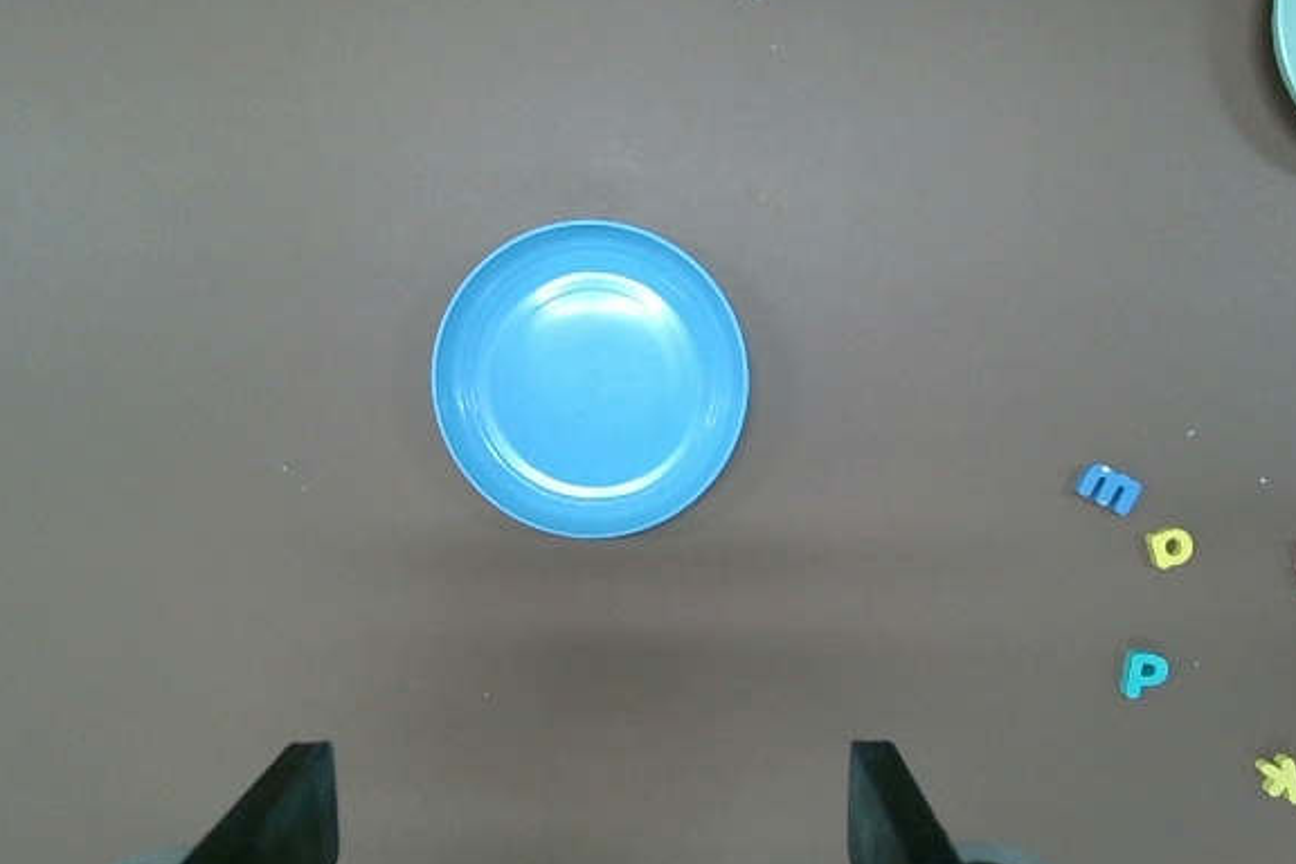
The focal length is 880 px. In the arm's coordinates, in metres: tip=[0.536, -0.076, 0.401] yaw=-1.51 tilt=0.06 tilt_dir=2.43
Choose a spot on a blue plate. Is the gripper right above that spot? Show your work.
Blue plate: at (590, 361)
Spot straight below the gripper: (660, 448)
Gap right in the image ≈ -0.044 m
Gap up in the image ≈ 0.057 m
Image right, in the arm's axes = (cos(yaw), sin(yaw)) = (cos(-1.51), sin(-1.51)) = (0.061, -0.998)
Image up, in the arm's axes = (-sin(yaw), cos(yaw)) = (0.998, 0.061)
Move = gap right × image right + gap up × image up = -0.044 × (0.061, -0.998) + 0.057 × (0.998, 0.061) = (0.054, 0.047) m
New position = tip + move = (0.536, -0.076) + (0.054, 0.047) = (0.590, -0.029) m
Length of the move = √(0.054² + 0.047²) = 0.072 m
Lined up (within 0.02 m)? 0.072 ≥ 0.02, so no
